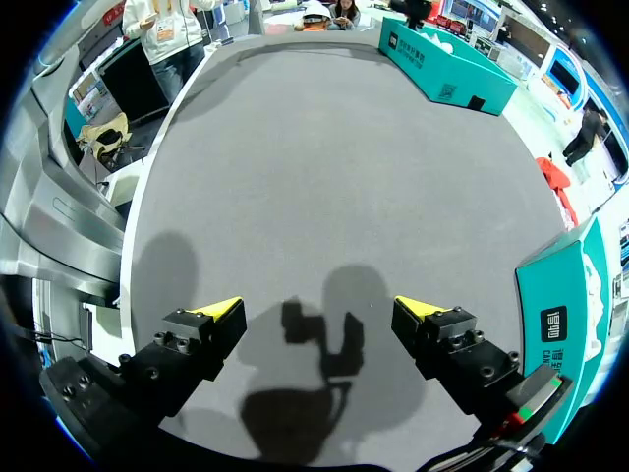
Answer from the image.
Between the spot at (x=209, y=257) and the spot at (x=224, y=151), the one closer to the camera is the spot at (x=209, y=257).
The photo places the spot at (x=298, y=167) at a depth of 29 centimetres.
Taking depth into account, the spot at (x=420, y=76) and the spot at (x=298, y=167) are 41 centimetres apart.
The estimated depth of the spot at (x=420, y=76) from the camera is 37 centimetres.
Relative to the camera, the spot at (x=478, y=120) sits at a depth of 36 centimetres.
